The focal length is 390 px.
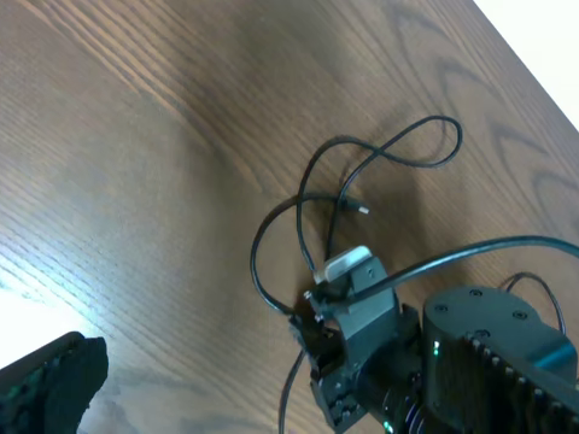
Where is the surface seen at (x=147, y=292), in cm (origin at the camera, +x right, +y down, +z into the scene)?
(-12.4, 6.6, 33.8)

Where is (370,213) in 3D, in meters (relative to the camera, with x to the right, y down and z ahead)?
(0.087, -0.003, 0.428)

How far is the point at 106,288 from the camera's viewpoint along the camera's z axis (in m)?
0.33

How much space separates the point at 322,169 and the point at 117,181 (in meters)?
0.20

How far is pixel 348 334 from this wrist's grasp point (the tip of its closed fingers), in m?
0.20

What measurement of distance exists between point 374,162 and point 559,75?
29.1 centimetres

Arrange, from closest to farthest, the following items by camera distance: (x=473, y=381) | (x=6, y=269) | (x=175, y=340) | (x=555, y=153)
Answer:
(x=473, y=381) → (x=6, y=269) → (x=175, y=340) → (x=555, y=153)

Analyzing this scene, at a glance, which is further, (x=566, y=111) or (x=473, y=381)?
(x=566, y=111)

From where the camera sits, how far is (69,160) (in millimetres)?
312

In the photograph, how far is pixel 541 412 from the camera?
68 millimetres

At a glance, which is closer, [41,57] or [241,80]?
[41,57]

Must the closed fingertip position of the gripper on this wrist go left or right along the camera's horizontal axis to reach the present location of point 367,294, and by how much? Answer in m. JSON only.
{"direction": "right", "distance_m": 0.060}

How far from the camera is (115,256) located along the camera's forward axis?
327 millimetres

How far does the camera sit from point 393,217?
0.44m

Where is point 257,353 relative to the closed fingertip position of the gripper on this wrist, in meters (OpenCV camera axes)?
(-0.027, 0.099, 0.284)

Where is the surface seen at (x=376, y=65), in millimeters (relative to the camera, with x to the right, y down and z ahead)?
(94, -164, 427)

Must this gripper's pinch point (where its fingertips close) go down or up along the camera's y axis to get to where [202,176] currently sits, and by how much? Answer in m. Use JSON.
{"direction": "up", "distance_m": 0.071}

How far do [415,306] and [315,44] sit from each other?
30.7cm

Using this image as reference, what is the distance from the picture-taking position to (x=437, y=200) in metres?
0.46

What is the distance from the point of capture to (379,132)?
1.411ft

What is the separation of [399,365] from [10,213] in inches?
12.46

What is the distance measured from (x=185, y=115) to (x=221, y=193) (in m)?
0.08

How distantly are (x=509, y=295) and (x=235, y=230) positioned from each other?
228 mm

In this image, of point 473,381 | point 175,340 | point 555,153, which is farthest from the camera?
point 555,153

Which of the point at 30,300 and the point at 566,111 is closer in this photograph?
the point at 30,300

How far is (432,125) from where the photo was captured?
0.46 metres

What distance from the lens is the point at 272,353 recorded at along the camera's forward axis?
1.264 feet
